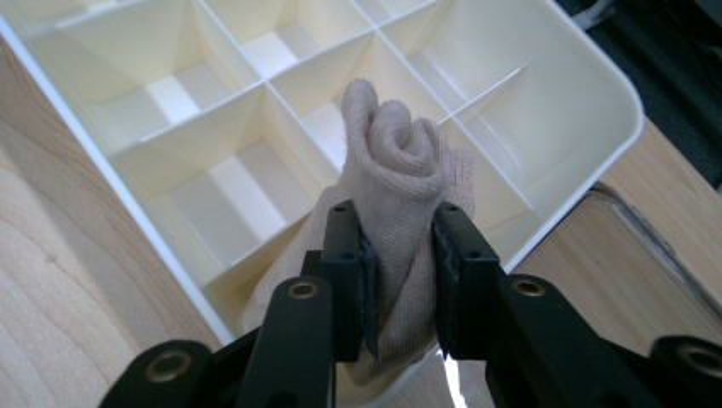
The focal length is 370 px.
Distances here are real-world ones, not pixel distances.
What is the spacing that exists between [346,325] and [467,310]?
2.4 cm

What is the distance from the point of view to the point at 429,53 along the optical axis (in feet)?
0.788

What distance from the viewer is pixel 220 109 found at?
15.0cm

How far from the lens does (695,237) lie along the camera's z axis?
0.253 meters

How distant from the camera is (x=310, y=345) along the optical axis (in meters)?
0.054

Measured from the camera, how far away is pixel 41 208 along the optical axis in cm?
16.3

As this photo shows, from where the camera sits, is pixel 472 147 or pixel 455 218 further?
pixel 472 147

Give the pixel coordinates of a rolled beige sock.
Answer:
[395,181]

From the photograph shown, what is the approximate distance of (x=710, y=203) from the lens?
270 mm

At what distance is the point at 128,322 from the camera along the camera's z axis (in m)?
0.157

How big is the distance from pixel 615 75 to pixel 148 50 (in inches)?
8.57

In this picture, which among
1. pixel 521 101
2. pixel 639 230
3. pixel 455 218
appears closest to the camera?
pixel 455 218

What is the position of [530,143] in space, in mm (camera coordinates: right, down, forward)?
(102, -36, 221)

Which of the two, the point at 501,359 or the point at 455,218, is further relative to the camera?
the point at 455,218

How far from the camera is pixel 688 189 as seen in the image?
0.880 ft

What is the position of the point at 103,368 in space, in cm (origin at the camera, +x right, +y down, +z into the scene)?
(-10.5, 6.7, 14.9)

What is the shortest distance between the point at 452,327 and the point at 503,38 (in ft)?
0.592
